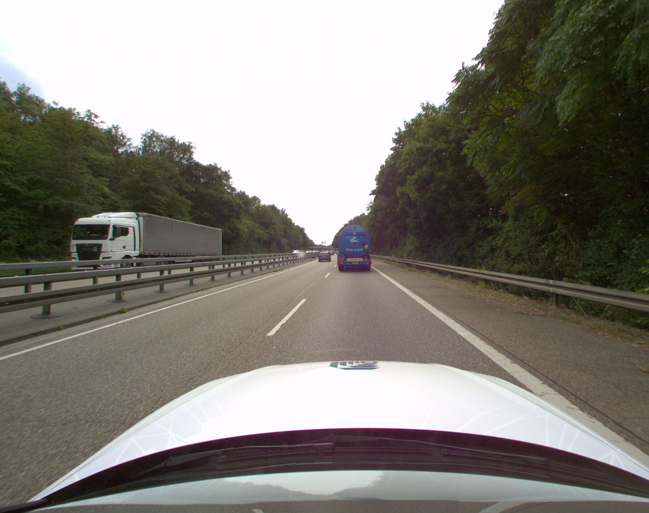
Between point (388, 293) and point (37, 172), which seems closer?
point (388, 293)

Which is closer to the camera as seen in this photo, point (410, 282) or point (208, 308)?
point (208, 308)

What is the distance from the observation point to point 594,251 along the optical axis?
27.3ft

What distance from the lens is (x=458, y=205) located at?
18.4 m

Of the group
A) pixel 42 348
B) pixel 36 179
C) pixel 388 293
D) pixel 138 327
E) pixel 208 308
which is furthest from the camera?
pixel 36 179

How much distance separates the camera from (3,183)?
2299 cm

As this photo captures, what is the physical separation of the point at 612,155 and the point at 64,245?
117 feet

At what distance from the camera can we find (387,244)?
185ft

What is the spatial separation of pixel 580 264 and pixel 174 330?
38.1ft

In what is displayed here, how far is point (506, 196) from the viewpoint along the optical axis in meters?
17.2

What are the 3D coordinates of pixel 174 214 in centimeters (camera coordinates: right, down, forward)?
(-1915, -540, 3986)

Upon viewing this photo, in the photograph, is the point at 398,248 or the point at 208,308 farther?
the point at 398,248

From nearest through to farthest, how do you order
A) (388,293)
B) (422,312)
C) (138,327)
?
(138,327), (422,312), (388,293)

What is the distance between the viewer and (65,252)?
27083mm

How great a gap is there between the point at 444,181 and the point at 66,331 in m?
19.2

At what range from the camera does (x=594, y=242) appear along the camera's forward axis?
873cm

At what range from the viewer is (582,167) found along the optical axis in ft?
29.3

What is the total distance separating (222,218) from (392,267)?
1406 inches

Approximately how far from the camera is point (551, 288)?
23.3ft

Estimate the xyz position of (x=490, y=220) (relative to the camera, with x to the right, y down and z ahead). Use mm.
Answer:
(10370, -2221, 17387)

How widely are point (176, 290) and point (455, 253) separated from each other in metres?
18.9

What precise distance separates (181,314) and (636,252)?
1160 centimetres

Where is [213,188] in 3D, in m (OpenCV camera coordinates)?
(-18.44, -11.32, 51.61)
